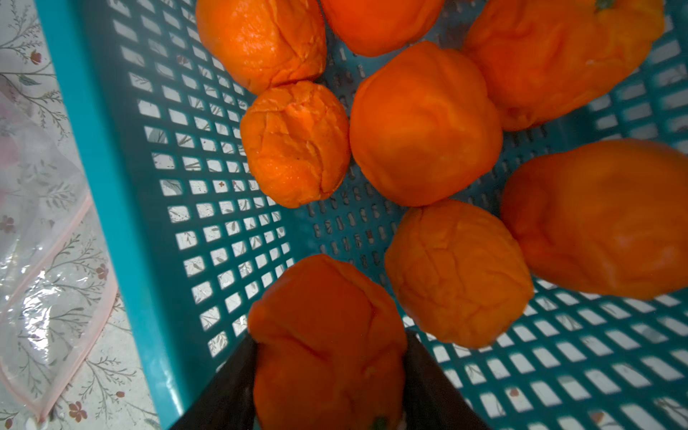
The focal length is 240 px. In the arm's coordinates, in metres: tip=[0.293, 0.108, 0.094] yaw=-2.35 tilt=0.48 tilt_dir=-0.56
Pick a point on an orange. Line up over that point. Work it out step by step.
Orange: pixel (328, 371)
Spot straight below the gripper: (335, 348)
Gap right in the picture ~ 0.001 m
Gap up in the picture ~ 0.007 m (measured in the arm's xy plane; from this camera angle, the point appears below the landing spot)
Picture right, in the arm's axes = (cos(yaw), sin(yaw)) = (cos(-2.35), sin(-2.35)) = (-0.703, -0.711)
Picture up, in the arm's axes = (-sin(yaw), cos(yaw)) = (0.711, -0.703)
Move = gap right * picture right + gap up * picture up = 0.001 * (-0.703, -0.711) + 0.007 * (0.711, -0.703) = (0.004, -0.006) m
New position = tip + move = (0.293, 0.108) + (0.004, -0.006) = (0.297, 0.102) m
Length of the move = sqrt(0.004**2 + (-0.006)**2) = 0.007 m
Lined up before the move (within 0.02 m)? 0.007 < 0.02, so yes
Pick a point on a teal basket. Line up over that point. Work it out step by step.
Teal basket: pixel (104, 156)
Spot straight below the gripper: (335, 348)
Gap right in the picture ~ -0.077 m
Gap up in the picture ~ 0.067 m
Picture right, in the arm's axes = (cos(yaw), sin(yaw)) = (cos(-2.35), sin(-2.35)) = (-0.703, -0.711)
Picture up, in the arm's axes = (-sin(yaw), cos(yaw)) = (0.711, -0.703)
Move = gap right * picture right + gap up * picture up = -0.077 * (-0.703, -0.711) + 0.067 * (0.711, -0.703) = (0.102, 0.008) m
New position = tip + move = (0.293, 0.108) + (0.102, 0.008) = (0.395, 0.116) m
Length of the move = sqrt(0.102**2 + 0.008**2) = 0.102 m
Lined up before the move (within 0.02 m)? 0.102 >= 0.02, so no
